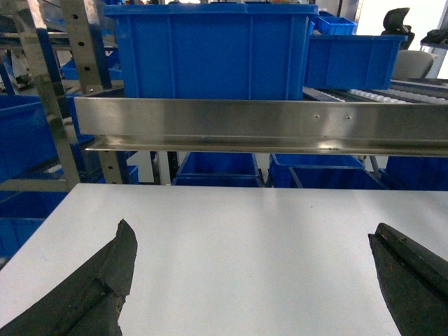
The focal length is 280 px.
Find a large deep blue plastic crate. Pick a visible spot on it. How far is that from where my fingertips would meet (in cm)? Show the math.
Where the fingertips would meet: pixel (255, 239), depth ≈ 10.0 cm
Large deep blue plastic crate: pixel (207, 50), depth ≈ 49.2 cm
Ahead = object depth - fingertip depth = 49.2 - 10.0 = 39.2 cm
Right of the fingertips ≈ -4.9 cm
Down from the fingertips ≈ -24.0 cm
Straight-line distance = √(ahead² + right² + down²) = √(39.2² + (-4.9)² + (-24.0)²) = 46.2 cm
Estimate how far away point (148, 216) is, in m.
0.520
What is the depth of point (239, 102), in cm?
51.0
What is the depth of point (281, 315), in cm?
35.2
